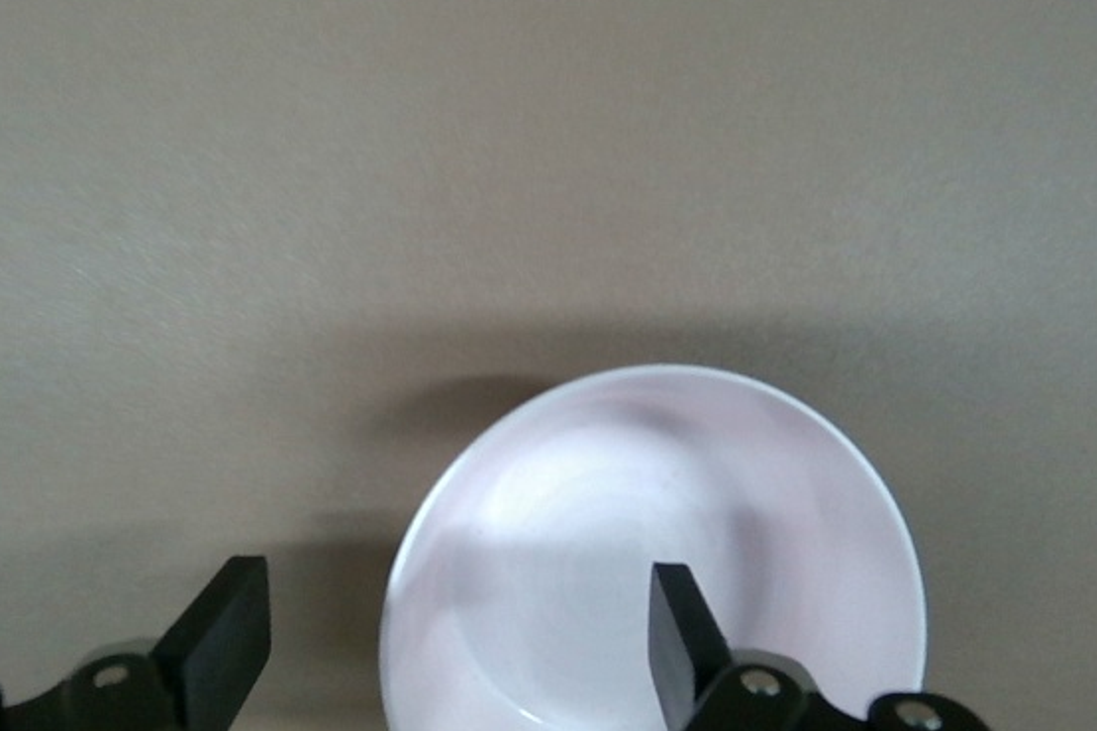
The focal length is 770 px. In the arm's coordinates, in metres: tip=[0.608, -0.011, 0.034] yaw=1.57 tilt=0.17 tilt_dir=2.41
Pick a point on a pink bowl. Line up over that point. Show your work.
Pink bowl: pixel (739, 498)
Spot straight below the gripper: (453, 575)
Error right in the picture ≈ 0.077 m
Error up in the picture ≈ 0.017 m
Picture right, in the arm's axes = (cos(yaw), sin(yaw)) = (cos(1.57), sin(1.57)) = (0.001, 1.000)
Picture up, in the arm's axes = (-sin(yaw), cos(yaw)) = (-1.000, 0.001)
Move = error right * picture right + error up * picture up = 0.077 * (0.001, 1.000) + 0.017 * (-1.000, 0.001) = (-0.017, 0.077) m
New position = tip + move = (0.608, -0.011) + (-0.017, 0.077) = (0.591, 0.066) m
Distance to move = sqrt((-0.017)^2 + 0.077^2) = 0.079 m
Lined up to begin with (within 0.02 m)? 0.079 >= 0.02, so no
